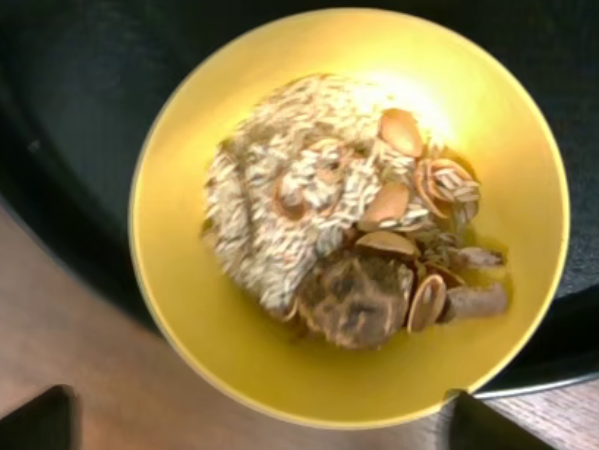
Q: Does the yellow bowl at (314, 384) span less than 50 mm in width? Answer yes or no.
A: no
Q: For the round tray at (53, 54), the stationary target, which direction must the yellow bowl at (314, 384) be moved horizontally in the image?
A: left
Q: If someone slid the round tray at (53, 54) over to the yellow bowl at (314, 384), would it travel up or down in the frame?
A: down
